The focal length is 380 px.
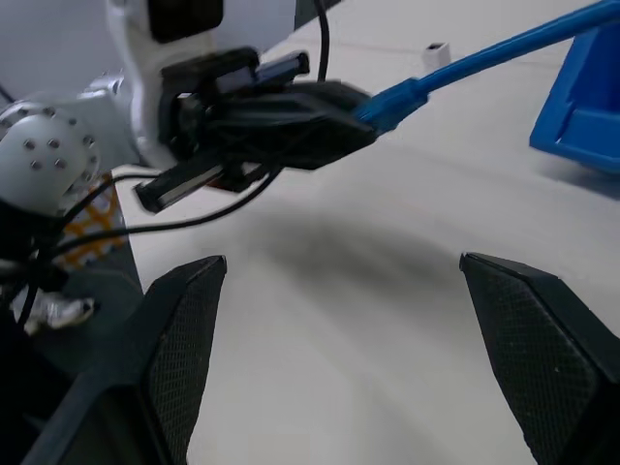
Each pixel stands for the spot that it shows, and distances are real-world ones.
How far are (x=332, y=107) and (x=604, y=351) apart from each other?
99mm

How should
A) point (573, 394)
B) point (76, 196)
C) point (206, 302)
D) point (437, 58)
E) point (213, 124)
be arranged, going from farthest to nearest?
point (437, 58)
point (76, 196)
point (213, 124)
point (206, 302)
point (573, 394)

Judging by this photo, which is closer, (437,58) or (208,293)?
(208,293)

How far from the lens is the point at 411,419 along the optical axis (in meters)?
0.173

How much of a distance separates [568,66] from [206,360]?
25.5 centimetres

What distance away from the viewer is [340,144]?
0.123 meters

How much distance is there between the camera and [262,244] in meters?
0.303

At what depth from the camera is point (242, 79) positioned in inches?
6.68

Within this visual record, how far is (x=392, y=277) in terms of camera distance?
9.32 inches

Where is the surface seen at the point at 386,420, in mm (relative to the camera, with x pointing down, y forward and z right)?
(87, 180, 38)

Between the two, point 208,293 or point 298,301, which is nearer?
point 208,293

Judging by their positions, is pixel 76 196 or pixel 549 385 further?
pixel 76 196

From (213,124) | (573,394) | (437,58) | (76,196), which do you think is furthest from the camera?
(437,58)

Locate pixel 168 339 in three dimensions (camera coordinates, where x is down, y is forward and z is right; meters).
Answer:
(0.017, 0.063, -0.023)

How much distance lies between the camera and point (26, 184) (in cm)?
21.0

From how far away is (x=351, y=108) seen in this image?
0.133m

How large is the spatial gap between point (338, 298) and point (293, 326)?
34 mm

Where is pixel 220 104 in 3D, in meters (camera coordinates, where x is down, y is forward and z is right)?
(-0.057, 0.163, -0.036)

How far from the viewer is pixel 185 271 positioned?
83 millimetres

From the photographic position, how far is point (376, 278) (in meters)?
0.241

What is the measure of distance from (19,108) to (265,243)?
176 mm

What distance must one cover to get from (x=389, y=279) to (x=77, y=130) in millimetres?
202

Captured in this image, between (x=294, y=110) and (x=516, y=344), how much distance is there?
0.321 ft
